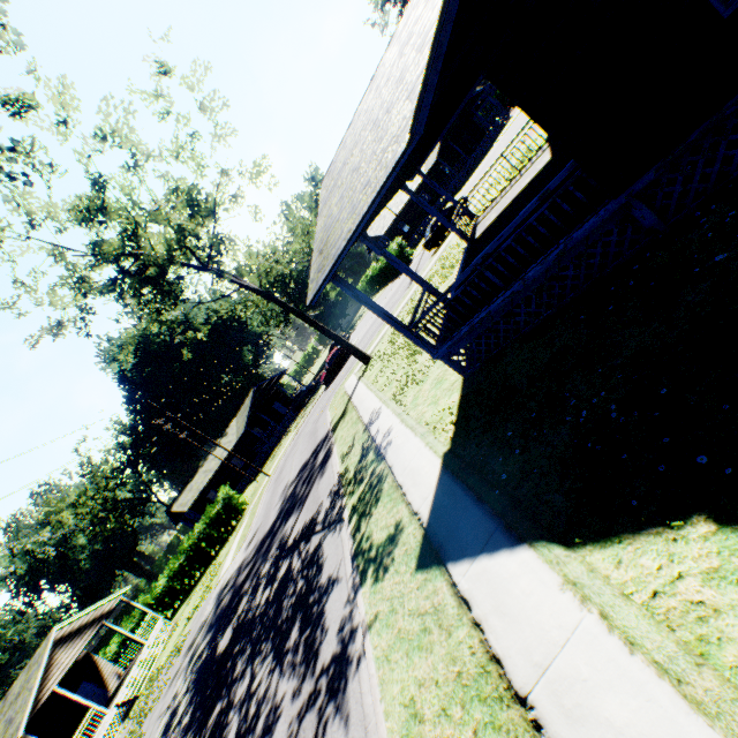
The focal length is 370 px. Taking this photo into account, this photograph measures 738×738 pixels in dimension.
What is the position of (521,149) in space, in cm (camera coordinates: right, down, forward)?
(1004, -1444, 2425)

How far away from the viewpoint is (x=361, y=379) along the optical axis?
22.7 meters

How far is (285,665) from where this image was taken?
8.73 meters

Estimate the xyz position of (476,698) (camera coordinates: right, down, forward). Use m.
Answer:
(1.21, 3.68, 4.12)

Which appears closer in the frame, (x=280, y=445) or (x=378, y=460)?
(x=378, y=460)

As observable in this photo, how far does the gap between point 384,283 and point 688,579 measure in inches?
2249

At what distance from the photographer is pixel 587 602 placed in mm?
3744

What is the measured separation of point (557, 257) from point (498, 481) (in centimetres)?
436

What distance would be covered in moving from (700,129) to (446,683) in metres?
8.36

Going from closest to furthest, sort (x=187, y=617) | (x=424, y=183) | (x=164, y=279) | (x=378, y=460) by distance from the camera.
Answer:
(x=378, y=460) < (x=164, y=279) < (x=187, y=617) < (x=424, y=183)

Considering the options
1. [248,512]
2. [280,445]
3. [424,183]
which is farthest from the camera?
[424,183]

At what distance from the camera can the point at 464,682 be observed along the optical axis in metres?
4.38

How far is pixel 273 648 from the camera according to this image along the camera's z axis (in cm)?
989

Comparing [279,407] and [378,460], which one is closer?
[378,460]

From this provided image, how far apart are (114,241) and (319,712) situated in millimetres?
20058

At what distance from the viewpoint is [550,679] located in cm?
361

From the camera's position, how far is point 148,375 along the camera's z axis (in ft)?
196

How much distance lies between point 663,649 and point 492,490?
3106 millimetres

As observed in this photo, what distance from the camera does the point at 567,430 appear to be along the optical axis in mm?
5551

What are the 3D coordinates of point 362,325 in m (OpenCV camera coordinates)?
(-0.79, -5.36, 45.72)

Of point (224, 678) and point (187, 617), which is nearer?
point (224, 678)

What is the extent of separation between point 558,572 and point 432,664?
2.21 meters

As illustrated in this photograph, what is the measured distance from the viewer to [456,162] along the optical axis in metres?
51.3
